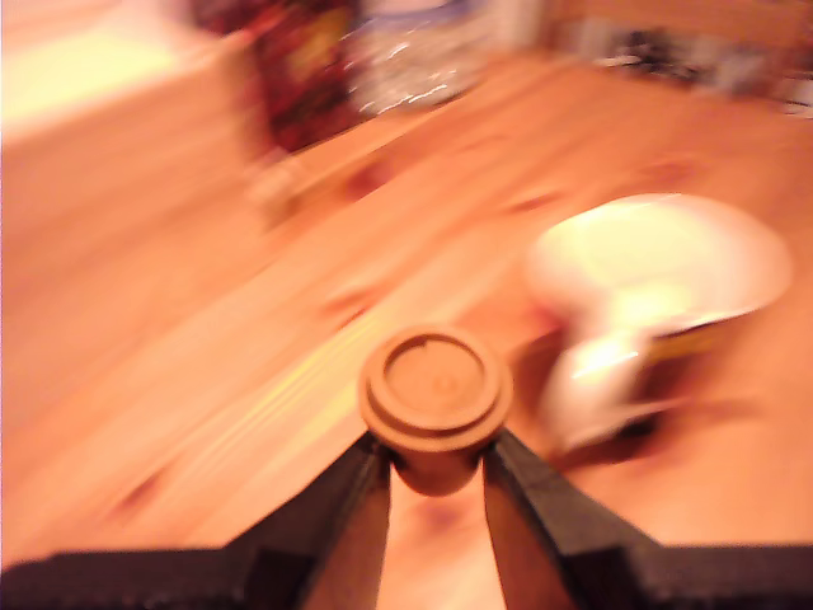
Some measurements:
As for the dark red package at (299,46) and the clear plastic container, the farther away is the clear plastic container.
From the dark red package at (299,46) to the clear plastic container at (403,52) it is 11.0 centimetres.
